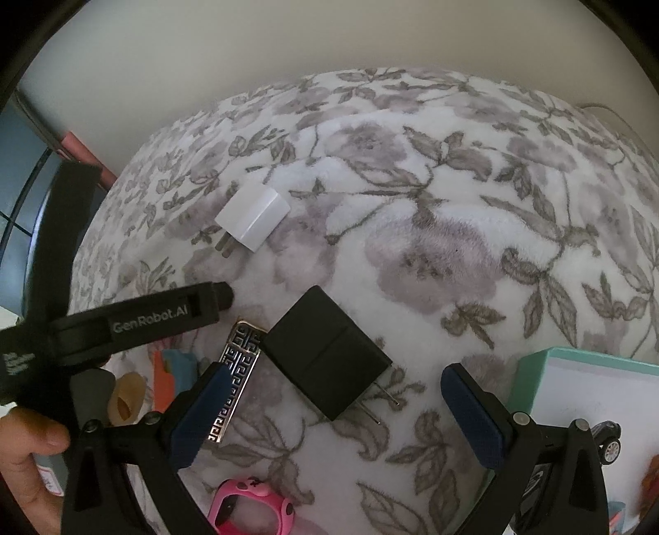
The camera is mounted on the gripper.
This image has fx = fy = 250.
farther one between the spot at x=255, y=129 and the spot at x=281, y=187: spot at x=255, y=129
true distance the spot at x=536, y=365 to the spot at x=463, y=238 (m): 0.081
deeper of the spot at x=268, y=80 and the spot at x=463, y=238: spot at x=268, y=80
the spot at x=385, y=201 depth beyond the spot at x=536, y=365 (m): 0.072
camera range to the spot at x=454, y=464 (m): 0.095
